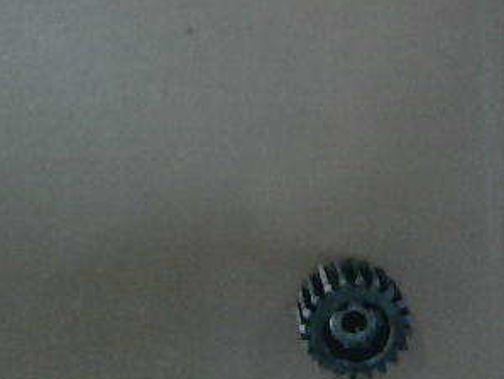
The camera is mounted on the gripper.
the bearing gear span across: 2 cm
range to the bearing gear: 16 cm
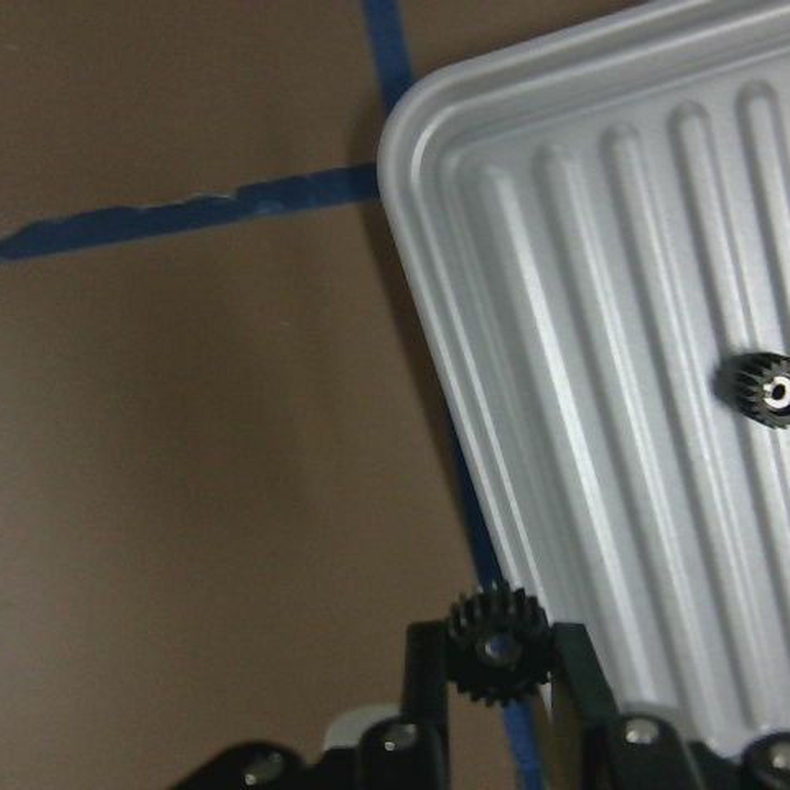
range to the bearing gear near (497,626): 15 cm
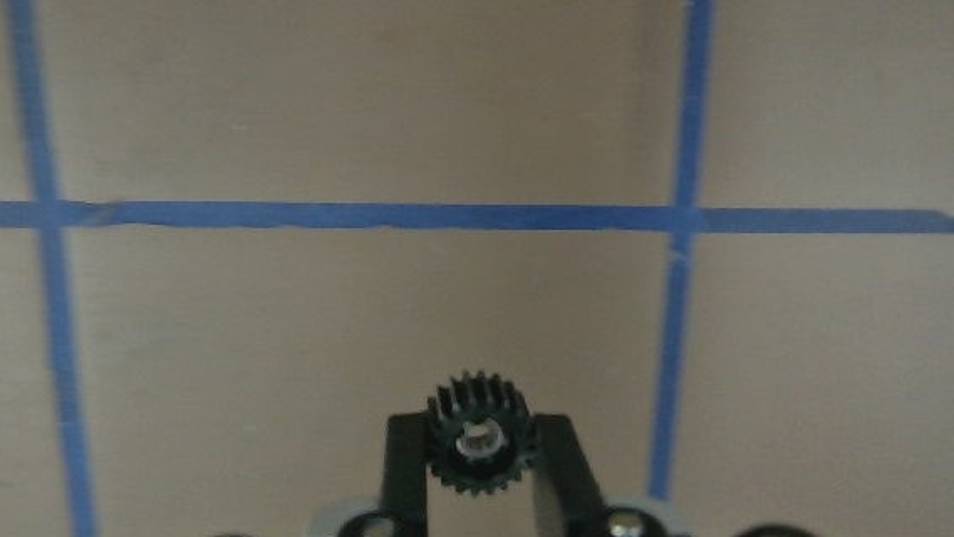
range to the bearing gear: 15 cm
